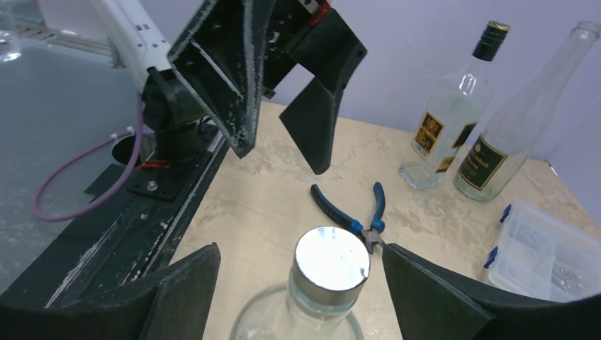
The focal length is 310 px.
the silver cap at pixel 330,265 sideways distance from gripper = 1.2cm right
